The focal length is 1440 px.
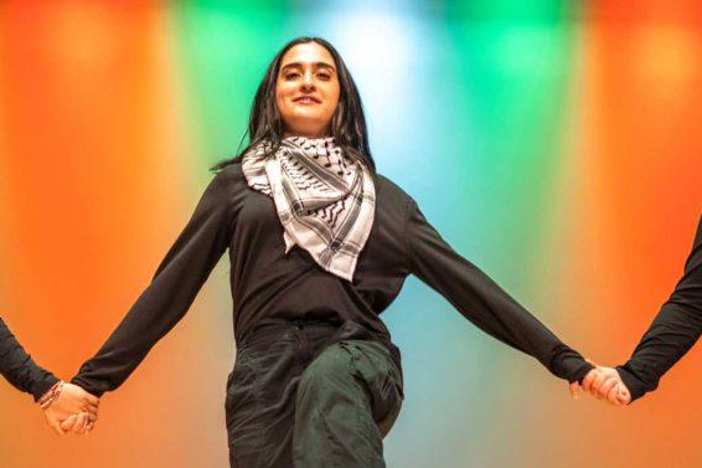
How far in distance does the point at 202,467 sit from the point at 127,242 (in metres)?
0.76

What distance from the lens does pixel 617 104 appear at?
15.8 ft

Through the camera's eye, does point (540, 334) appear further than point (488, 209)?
No

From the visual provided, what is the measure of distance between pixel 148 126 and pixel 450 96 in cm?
101

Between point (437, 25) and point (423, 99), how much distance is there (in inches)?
10.4

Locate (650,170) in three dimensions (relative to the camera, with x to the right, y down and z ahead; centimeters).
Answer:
(99, -21, 477)

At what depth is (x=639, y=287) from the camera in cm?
470

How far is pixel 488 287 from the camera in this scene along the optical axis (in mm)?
3470

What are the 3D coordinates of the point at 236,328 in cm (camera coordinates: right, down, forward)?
(-27, 22, 334)

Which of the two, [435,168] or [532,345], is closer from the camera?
[532,345]

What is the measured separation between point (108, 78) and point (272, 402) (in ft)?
6.39

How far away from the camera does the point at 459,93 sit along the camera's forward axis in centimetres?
481

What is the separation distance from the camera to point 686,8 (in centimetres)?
490

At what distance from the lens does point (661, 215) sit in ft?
15.6

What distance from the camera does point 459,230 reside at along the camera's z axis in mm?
4721

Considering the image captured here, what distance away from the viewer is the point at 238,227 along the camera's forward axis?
343 cm

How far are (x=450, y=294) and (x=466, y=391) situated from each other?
3.90ft

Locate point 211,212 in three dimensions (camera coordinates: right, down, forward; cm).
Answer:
(-34, -5, 347)

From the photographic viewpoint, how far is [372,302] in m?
3.41

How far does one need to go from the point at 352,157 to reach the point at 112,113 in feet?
4.55

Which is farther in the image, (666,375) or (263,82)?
(666,375)
